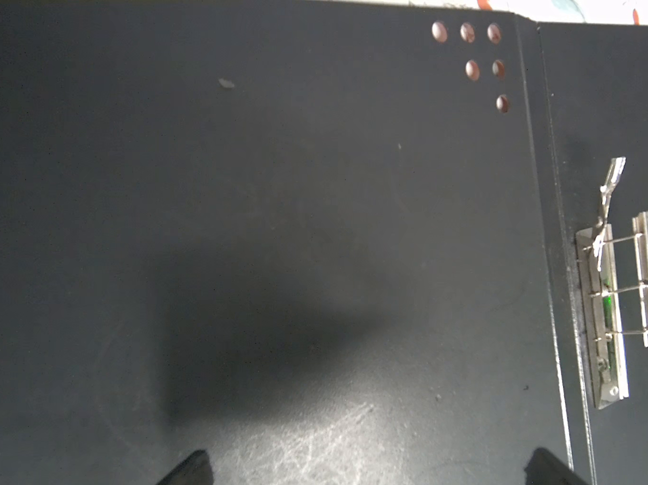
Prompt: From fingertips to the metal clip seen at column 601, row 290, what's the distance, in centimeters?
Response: 17.4 centimeters away.

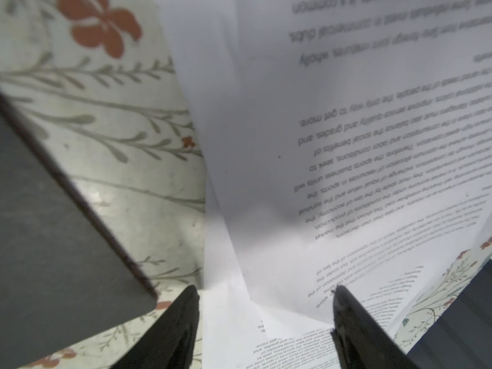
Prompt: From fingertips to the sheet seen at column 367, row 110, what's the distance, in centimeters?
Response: 8.7 centimeters away.

